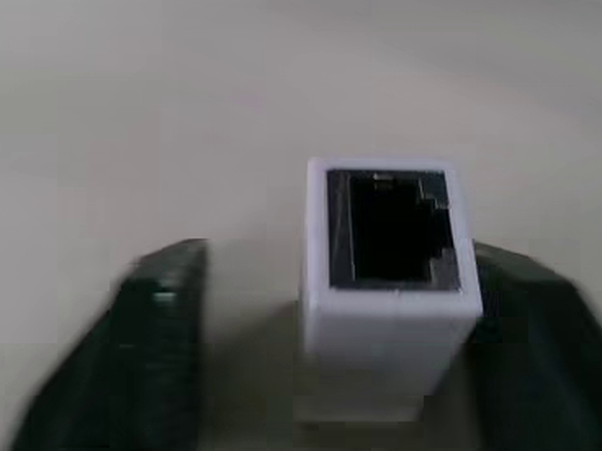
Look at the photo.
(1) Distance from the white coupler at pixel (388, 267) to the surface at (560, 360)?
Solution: ~24 millimeters
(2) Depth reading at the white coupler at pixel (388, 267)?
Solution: ~86 millimeters
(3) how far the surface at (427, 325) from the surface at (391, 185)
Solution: ~19 millimeters
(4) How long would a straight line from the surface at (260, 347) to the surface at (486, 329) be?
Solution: ~31 millimeters
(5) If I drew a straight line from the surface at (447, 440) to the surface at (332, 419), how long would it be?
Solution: ~16 millimeters
